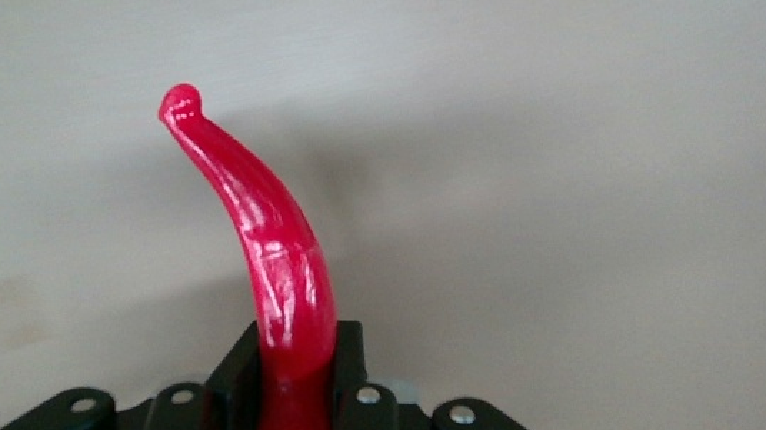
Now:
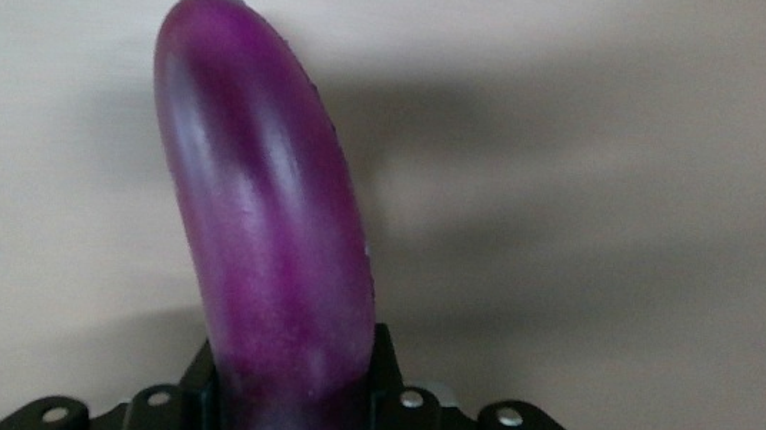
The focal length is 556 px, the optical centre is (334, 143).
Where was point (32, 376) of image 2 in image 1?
[519, 339]
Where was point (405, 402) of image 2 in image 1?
on the gripper
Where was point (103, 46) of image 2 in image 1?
[572, 104]
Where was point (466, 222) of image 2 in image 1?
out of view
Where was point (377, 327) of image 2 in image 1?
on the gripper
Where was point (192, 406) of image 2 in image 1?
on the gripper
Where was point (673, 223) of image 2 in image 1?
out of view
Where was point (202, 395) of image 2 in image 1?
on the gripper
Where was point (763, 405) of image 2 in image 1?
out of view
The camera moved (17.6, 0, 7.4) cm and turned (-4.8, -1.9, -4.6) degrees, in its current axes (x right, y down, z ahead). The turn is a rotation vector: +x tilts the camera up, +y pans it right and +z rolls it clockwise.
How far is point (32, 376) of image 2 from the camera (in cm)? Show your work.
Match in image 1: (519, 339)
Lens distortion: small
Corrected for the turn = (519, 339) rotated by (4.8, 1.9, 4.6) degrees = (520, 304)
Shift in x = 520 - 32 = 488 px
Pixels from centre = 520 - 334 = 186 px
Depth = (focal length * move right - pixels from centre * move ahead) / shift = (556 * 17.6 - 186 * 7.4) / 488 = (9785.6 - 1376.4) / 488 = 8409.2 / 488 = 17.2 cm
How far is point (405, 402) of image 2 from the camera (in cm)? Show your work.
Match in image 1: it moves with the camera, so can't triangulate
Depth by eye ~ 11.5 cm
